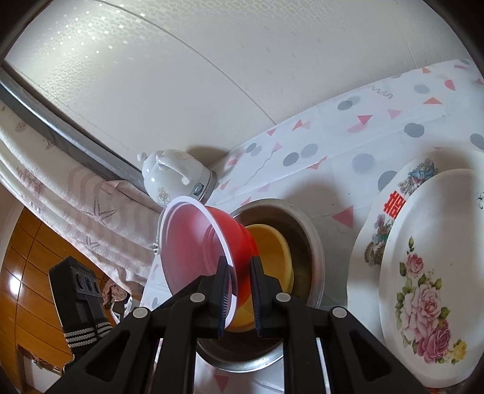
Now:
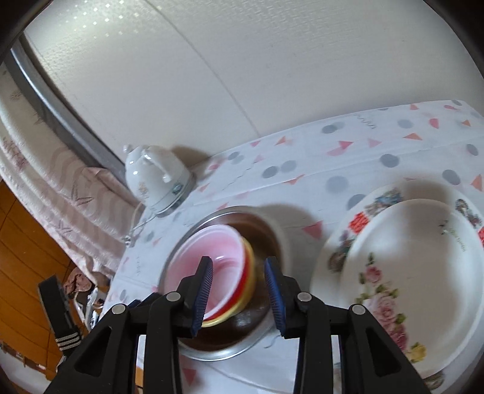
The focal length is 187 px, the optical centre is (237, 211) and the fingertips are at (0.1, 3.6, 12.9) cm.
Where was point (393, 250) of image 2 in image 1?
[433, 232]
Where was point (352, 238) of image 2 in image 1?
[390, 223]
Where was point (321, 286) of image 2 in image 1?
[358, 282]
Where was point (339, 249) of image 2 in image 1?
[376, 237]
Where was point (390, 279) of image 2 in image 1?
[433, 267]
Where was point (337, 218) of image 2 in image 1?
[369, 201]
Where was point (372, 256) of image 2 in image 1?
[412, 242]
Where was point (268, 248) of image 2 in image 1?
[300, 243]
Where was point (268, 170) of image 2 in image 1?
[288, 158]
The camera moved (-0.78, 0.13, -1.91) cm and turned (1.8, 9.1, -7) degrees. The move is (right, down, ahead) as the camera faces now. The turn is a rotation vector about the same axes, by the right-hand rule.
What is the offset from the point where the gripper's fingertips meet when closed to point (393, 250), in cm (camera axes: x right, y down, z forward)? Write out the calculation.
In image 1: (433, 232)
Lens distortion: too large to triangulate
Depth ≈ 12.4 cm
Right of the camera ≈ 14.3 cm
Down from the camera ≈ 3.6 cm
Offset = (right, down, depth) - fingertips = (14.3, 3.6, 12.4) - (0.1, 3.6, 12.9) = (14.2, 0.0, -0.5) cm
Between the fingers? no
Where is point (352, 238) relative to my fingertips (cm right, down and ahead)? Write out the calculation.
In image 1: (390, 223)
Lens distortion: too large to triangulate
Depth ≈ 14.0 cm
Right of the camera ≈ 10.1 cm
Down from the camera ≈ 2.4 cm
Offset = (right, down, depth) - fingertips = (10.1, 2.4, 14.0) - (0.1, 3.6, 12.9) = (10.0, -1.2, 1.1) cm
Between the fingers? no
